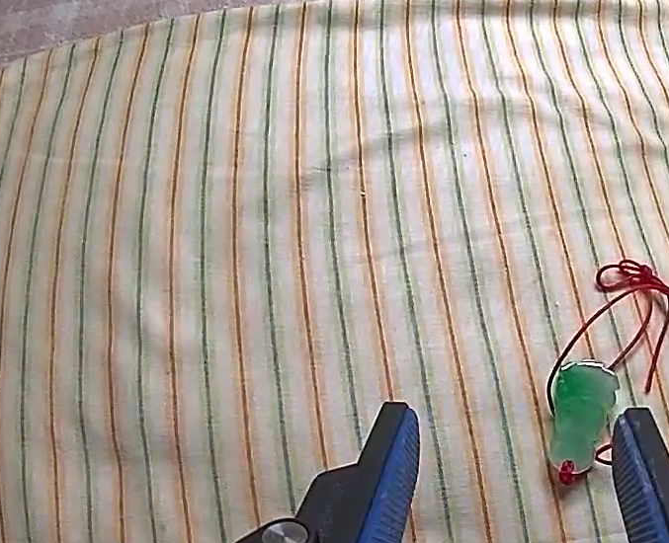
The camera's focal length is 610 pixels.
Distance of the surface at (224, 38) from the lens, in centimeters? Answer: 20.0 cm
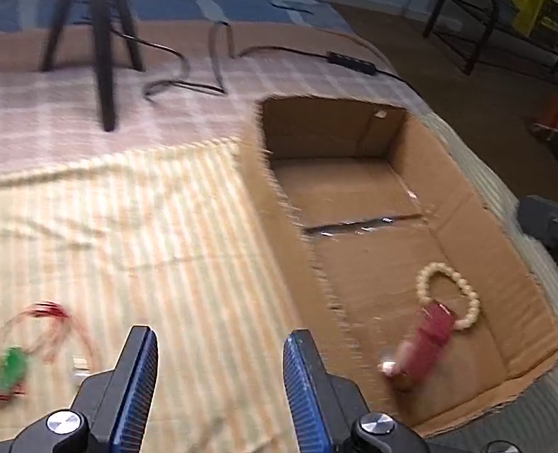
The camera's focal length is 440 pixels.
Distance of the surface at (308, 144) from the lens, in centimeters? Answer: 37.4 cm
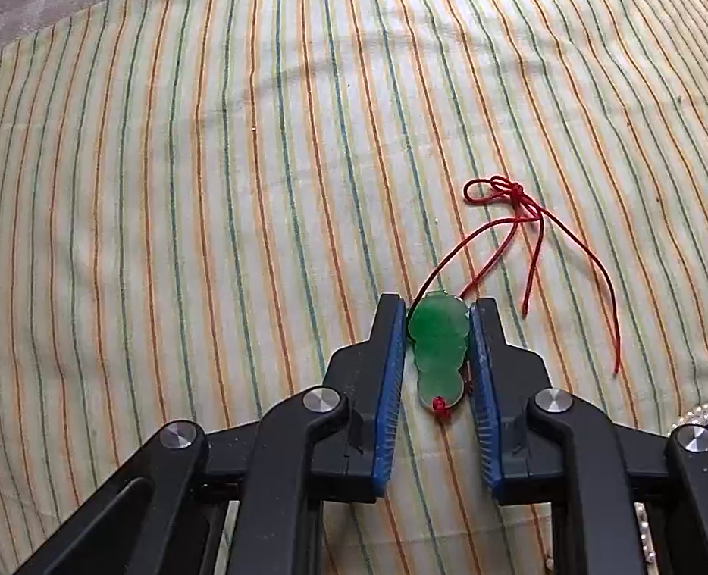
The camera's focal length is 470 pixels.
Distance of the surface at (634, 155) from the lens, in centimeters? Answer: 13.7 cm
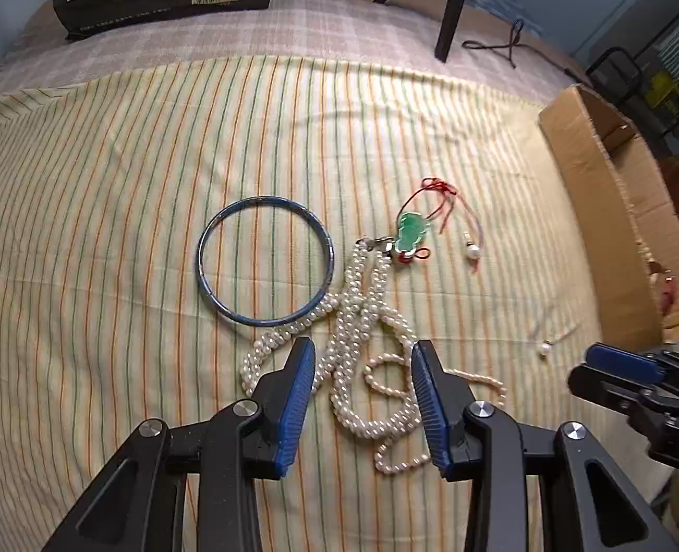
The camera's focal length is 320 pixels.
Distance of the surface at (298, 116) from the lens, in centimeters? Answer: 19.1 cm
